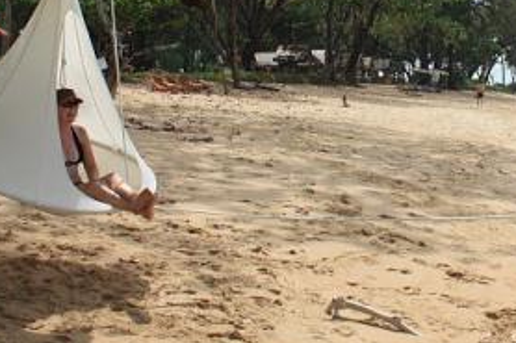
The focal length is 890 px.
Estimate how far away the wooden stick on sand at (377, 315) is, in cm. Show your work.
Opposite edges: (325, 312), (418, 332)
Actual size ≈ 40.5 cm
Apparent size = √((418 - 325)² + (332 - 312)²) = 95 px
Distance = focal length · actual size / apparent size = 890 · 40.5 / 95 = 379.4 cm
